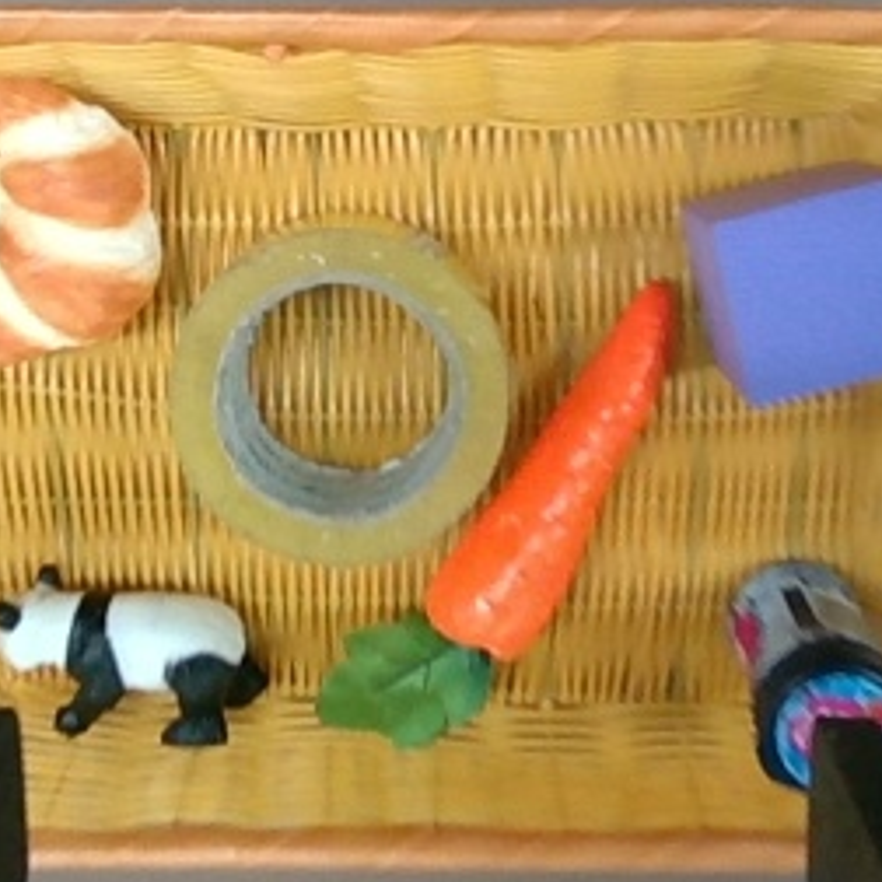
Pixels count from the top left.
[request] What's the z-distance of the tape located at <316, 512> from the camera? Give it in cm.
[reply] 44.5 cm
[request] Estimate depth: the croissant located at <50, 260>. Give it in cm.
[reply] 42.6 cm
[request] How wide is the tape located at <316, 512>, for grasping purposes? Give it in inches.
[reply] 4.2 in
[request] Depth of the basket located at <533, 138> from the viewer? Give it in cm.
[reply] 47.1 cm
